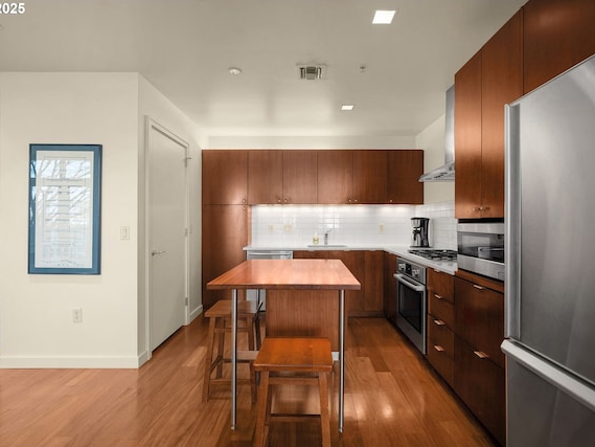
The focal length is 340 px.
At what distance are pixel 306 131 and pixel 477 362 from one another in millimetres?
3640

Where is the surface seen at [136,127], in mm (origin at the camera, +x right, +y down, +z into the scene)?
(-1386, -830, 3024)

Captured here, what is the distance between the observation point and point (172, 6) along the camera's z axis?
6.88ft

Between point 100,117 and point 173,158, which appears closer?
point 100,117

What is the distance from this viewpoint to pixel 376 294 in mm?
4467

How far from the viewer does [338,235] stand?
5119mm

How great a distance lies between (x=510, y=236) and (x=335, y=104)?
113 inches

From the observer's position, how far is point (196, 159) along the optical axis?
15.3 ft

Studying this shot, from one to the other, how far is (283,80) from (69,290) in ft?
8.60

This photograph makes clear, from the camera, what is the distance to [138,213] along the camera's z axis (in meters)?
3.05

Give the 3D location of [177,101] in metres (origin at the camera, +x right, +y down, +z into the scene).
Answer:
(-1.27, -1.30, 3.71)

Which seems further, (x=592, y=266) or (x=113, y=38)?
(x=113, y=38)

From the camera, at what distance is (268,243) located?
5.15 m

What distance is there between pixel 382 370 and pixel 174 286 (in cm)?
240

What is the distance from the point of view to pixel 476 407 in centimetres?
201

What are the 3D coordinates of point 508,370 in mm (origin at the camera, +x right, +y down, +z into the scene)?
(765, 530, 1211)

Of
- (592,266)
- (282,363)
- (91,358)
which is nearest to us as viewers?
(592,266)

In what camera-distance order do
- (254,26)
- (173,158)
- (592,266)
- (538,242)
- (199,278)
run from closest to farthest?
(592,266)
(538,242)
(254,26)
(173,158)
(199,278)

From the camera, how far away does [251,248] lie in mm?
4608

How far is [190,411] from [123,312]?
1.20m

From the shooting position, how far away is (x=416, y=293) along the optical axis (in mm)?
3170

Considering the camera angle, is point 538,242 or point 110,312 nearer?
point 538,242

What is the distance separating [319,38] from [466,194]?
4.84 ft
